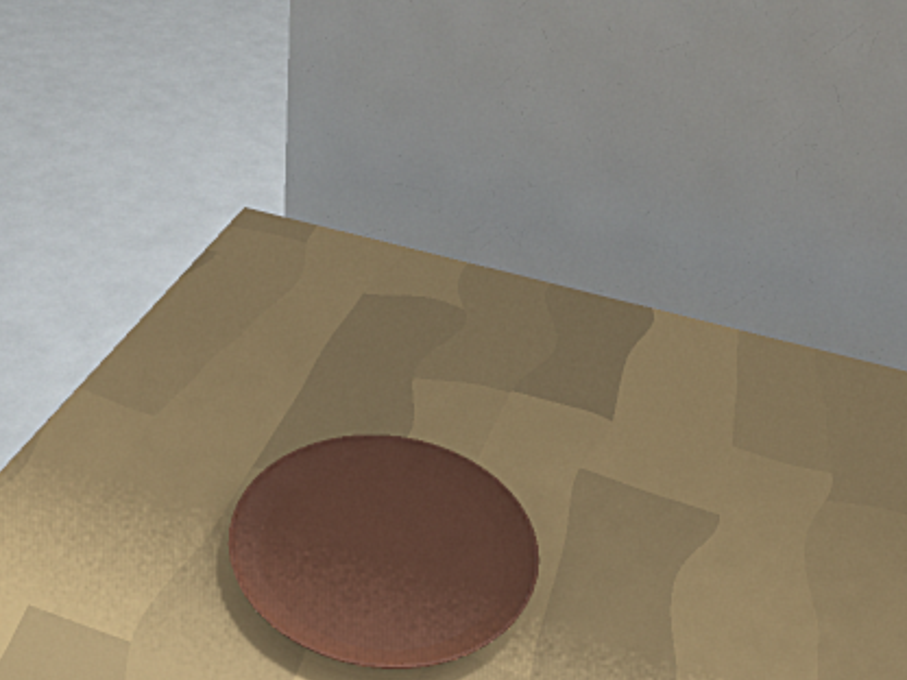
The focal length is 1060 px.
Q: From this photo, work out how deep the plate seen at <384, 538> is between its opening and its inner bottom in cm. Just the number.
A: 0.7
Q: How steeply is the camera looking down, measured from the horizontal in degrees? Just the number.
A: 36
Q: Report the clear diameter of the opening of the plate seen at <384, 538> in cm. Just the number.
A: 13.1
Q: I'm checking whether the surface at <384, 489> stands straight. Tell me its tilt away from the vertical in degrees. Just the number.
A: 90
